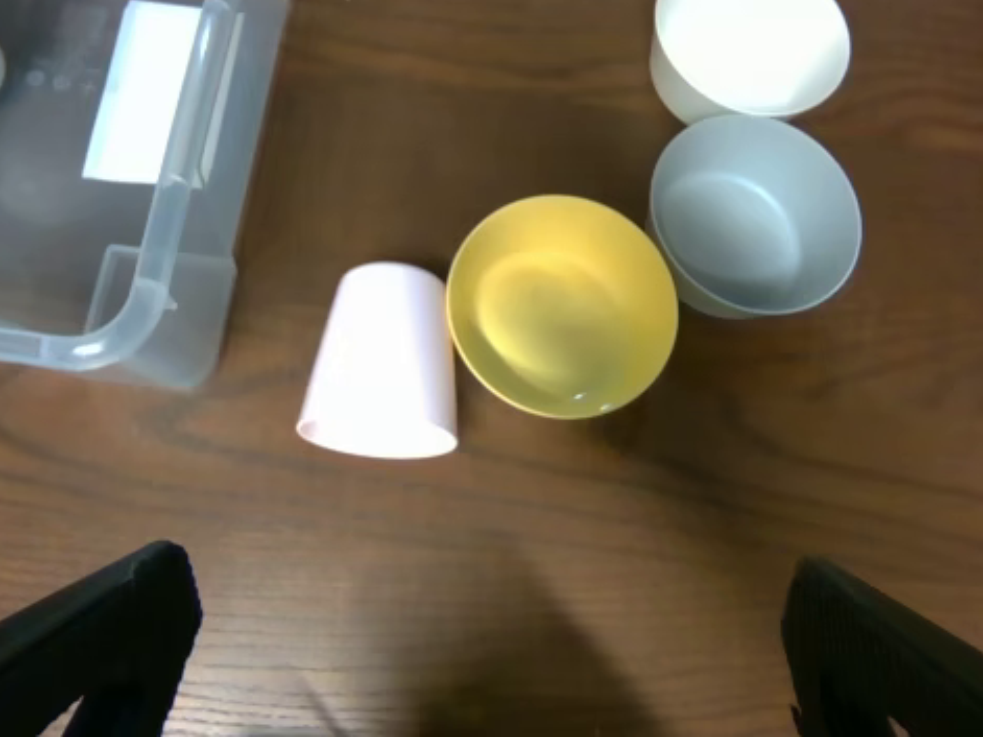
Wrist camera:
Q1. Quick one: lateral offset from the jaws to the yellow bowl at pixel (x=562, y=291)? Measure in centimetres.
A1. Roughly 4.5 centimetres to the right.

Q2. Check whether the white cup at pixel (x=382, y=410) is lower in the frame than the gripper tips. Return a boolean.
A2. False.

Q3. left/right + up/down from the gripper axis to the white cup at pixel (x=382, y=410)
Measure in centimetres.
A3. Move 4.4 centimetres to the left and 7.3 centimetres down.

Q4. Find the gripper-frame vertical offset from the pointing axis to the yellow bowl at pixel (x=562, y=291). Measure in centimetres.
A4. It's 5.5 centimetres down in the gripper's frame.

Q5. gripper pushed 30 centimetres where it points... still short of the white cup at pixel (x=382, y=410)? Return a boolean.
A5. false

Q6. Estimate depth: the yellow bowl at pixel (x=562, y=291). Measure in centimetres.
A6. Approximately 38.9 centimetres.

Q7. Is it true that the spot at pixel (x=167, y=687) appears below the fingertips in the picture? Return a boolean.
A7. True.

